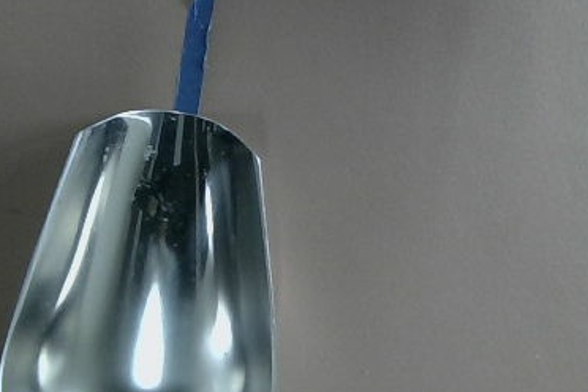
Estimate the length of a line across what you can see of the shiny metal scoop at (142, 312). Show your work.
Physical span ≈ 9.6 cm
Edges: (15, 312), (272, 312)
Apparent span = 272 − 15 = 257 px
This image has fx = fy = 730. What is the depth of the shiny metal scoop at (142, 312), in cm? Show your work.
Depth = focal length × physical span ÷ apparent span = 730 × 9.6 ÷ 257 = 27.3 cm
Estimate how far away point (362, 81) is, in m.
0.30
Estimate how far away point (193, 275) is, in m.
0.28
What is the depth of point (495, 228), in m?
0.31
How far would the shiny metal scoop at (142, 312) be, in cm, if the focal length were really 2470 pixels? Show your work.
Depth = focal length × physical span ÷ apparent span = 2470 × 9.6 ÷ 257 = 92.3 cm
